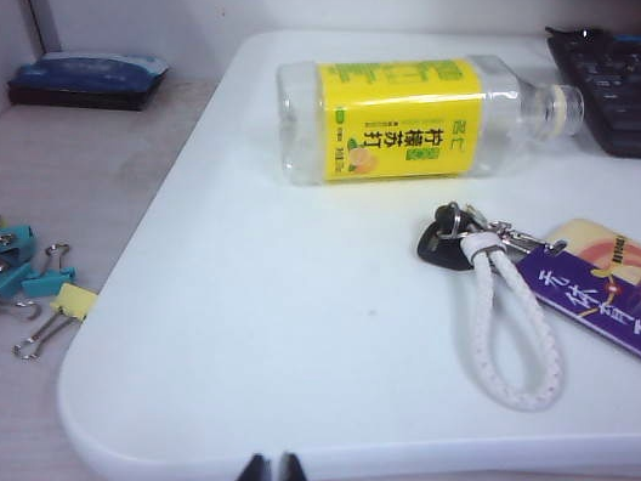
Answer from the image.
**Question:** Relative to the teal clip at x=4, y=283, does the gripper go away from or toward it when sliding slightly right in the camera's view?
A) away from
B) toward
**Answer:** A

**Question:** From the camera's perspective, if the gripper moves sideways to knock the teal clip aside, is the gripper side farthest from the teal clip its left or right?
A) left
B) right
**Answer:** B

